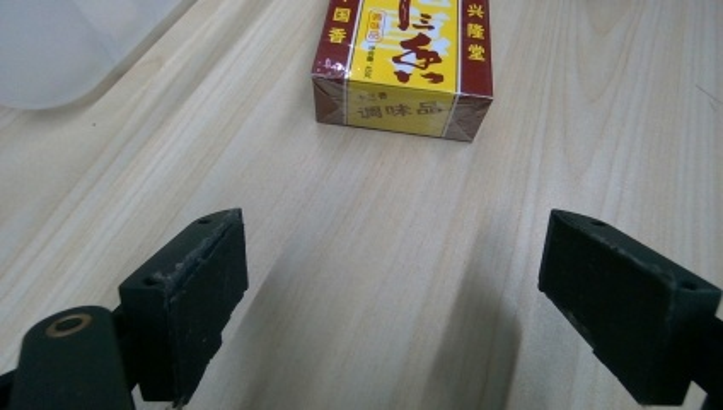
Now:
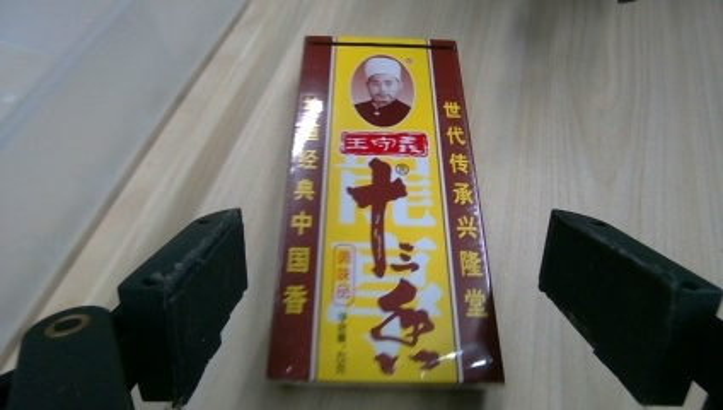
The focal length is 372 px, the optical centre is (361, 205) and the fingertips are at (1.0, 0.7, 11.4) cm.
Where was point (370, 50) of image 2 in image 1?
out of view
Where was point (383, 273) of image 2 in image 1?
[406, 28]
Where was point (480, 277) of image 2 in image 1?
[481, 39]
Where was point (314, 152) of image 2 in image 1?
out of view
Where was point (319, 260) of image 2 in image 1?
[358, 16]
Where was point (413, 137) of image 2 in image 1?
out of view
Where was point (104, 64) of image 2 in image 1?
out of view
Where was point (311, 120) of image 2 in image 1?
out of view
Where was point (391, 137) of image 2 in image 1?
out of view
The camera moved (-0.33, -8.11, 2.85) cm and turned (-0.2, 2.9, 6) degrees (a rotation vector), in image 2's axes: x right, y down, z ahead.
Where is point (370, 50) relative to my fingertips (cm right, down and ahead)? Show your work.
Same point in image 1: out of view, so can't triangulate
Depth by eye ≈ 13.7 cm
Right of the camera = (x − centre x) × depth / focal length = (370 − 361) × 13.7 / 372 = 0.3 cm
Down from the camera = (y − centre y) × depth / focal length = (50 − 205) × 13.7 / 372 = -5.7 cm
From the fingertips = (right, down, depth) − fingertips = (0.3, -5.7, 13.7) − (1.0, 0.7, 11.4) = (-0.7, -6.4, 2.3) cm
Between the fingers? no
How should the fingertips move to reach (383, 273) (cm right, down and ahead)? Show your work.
Same point in image 1: (406, 28)
Lens distortion: small
Corrected for the turn = (406, 28) rotated by (0.2, -2.9, -6) degrees = (368, 24)
Disparity in y = 24 − 273 = -249 px
Pixels from centre = 24 − 205 = -181 px
Depth = (focal length × move down − pixels from centre × move ahead) / disparity = (372 × (-8.11) − (-181) × 2.85) / (-249) = (-3016.92 − (-515.85)) / (-249) = -2501.07 / (-249) = 10.0 cm
Right of the camera = (x − centre x) × depth / focal length = (383 − 361) × 10.0 / 372 = 0.6 cm
Down from the camera = (y − centre y) × depth / focal length = (273 − 205) × 10.0 / 372 = 1.8 cm
From the fingertips = (right, down, depth) − fingertips = (0.6, 1.8, 10.0) − (1.0, 0.7, 11.4) = (-0.4, 1.1, -1.4) cm
Between the fingers? yes
